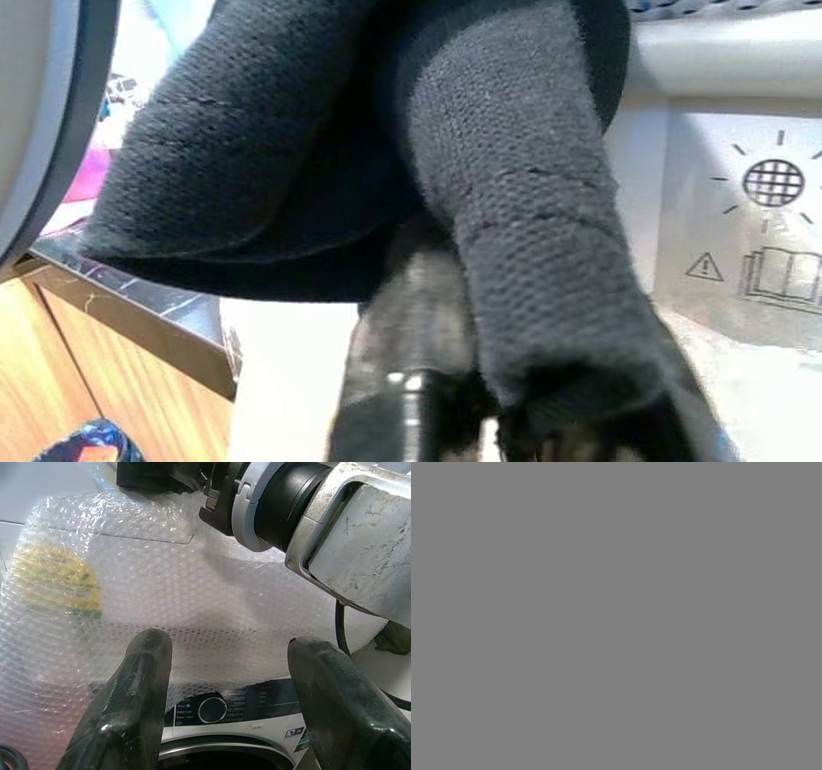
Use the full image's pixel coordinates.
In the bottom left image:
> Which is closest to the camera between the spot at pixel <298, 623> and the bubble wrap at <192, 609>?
Checking the spot at pixel <298, 623> against the bubble wrap at <192, 609>, the one with less depth is the bubble wrap at <192, 609>.
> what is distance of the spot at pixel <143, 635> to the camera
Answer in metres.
From where the picture was taken, the spot at pixel <143, 635> is about 0.091 m away.
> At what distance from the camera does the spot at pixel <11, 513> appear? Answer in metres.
From the viewpoint of this photo, the spot at pixel <11, 513> is 0.219 m away.
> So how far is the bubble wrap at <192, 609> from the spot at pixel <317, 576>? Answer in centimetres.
The actual distance between the bubble wrap at <192, 609> and the spot at pixel <317, 576> is close to 18.9 cm.
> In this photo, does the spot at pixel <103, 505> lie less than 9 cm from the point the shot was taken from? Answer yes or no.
no
